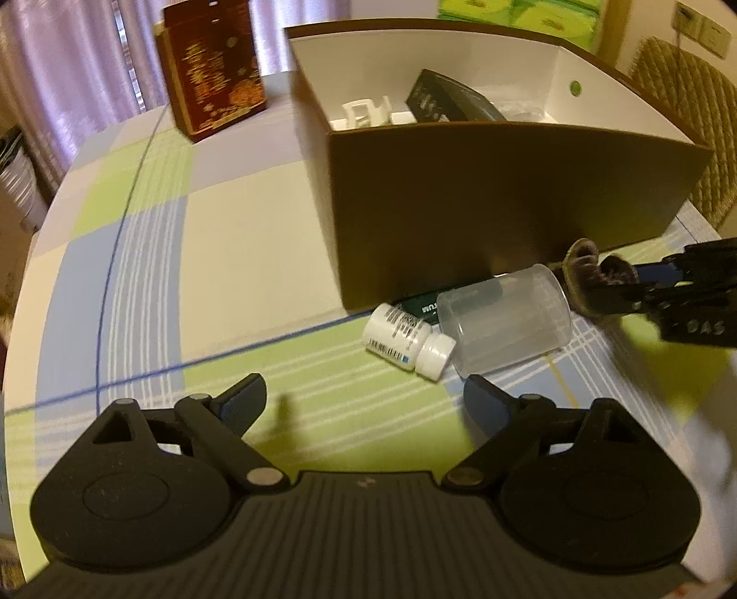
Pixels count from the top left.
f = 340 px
Where would the small white bottle be in the camera's coordinate system (x right, y up, z backward)? Give x, y, z in centimeters.

(1.5, -2.2, -18.0)

